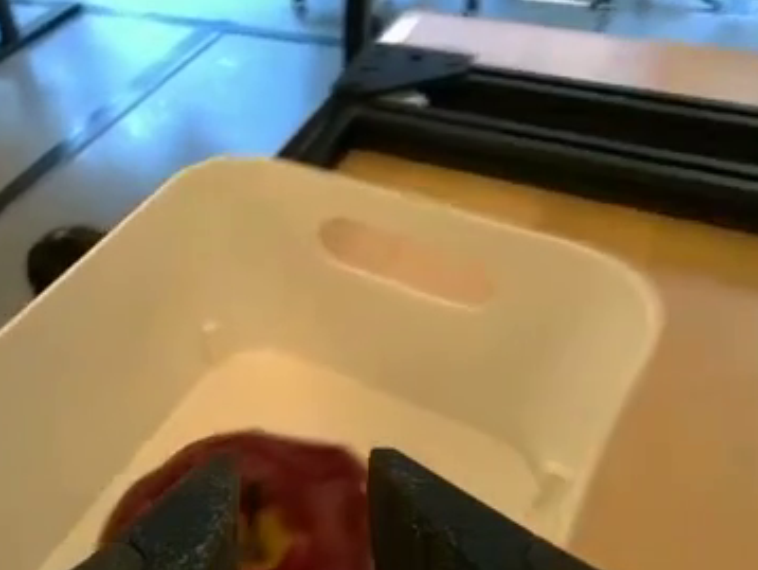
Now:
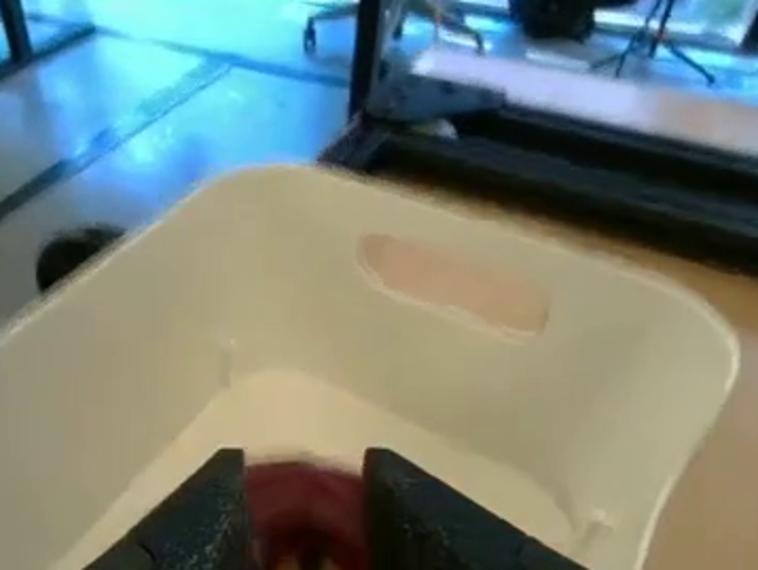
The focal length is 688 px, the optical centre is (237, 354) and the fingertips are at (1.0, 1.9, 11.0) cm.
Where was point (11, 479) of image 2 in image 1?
[7, 475]
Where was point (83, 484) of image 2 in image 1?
[77, 470]
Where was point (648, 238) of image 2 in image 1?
[618, 194]
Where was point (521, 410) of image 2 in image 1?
[478, 376]
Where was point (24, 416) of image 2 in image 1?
[14, 418]
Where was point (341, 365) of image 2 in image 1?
[314, 341]
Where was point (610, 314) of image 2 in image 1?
[551, 284]
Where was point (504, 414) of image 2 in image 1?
[463, 380]
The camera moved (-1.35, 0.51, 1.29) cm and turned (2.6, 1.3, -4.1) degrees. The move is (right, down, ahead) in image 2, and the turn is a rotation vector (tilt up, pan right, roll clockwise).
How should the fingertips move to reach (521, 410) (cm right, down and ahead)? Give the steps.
Match in image 1: (478, 376)
Lens distortion: small
With the camera's turn undone = (478, 376) rotated by (-2.6, -1.3, 4.1) degrees = (458, 424)
Disparity in x = 458 - 521 = -63 px
Pixels from centre = 458 - 237 = 221 px
Depth = (focal length × move right - pixels from centre × move ahead) / disparity = (688 × (-1.35) - 221 × 1.29) / (-63) = (-928.8 - 285.09) / (-63) = -1213.89 / (-63) = 19.3 cm
Right of the camera = (x - centre x) × depth / focal length = (521 - 237) × 19.3 / 688 = 8.0 cm
Down from the camera = (y - centre y) × depth / focal length = (410 - 354) × 19.3 / 688 = 1.6 cm
Offset = (right, down, depth) - fingertips = (8.0, 1.6, 19.3) - (1.0, 1.9, 11.0) = (7.0, -0.3, 8.3) cm
Is that point where the fingertips would close? no
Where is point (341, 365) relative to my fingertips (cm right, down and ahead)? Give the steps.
Match in image 1: (314, 341)
Lens distortion: small
With the camera's turn undone = (314, 341) rotated by (-2.6, -1.3, 4.1) degrees = (298, 377)
Disparity in x = 298 - 341 = -43 px
Pixels from centre = 298 - 237 = 61 px
Depth = (focal length × move right - pixels from centre × move ahead) / disparity = (688 × (-1.35) - 61 × 1.29) / (-43) = (-928.8 - 78.69) / (-43) = -1007.49 / (-43) = 23.4 cm
Right of the camera = (x - centre x) × depth / focal length = (341 - 237) × 23.4 / 688 = 3.5 cm
Down from the camera = (y - centre y) × depth / focal length = (365 - 354) × 23.4 / 688 = 0.4 cm
Offset = (right, down, depth) - fingertips = (3.5, 0.4, 23.4) - (1.0, 1.9, 11.0) = (2.5, -1.5, 12.4) cm
Is that point where the fingertips would close? no
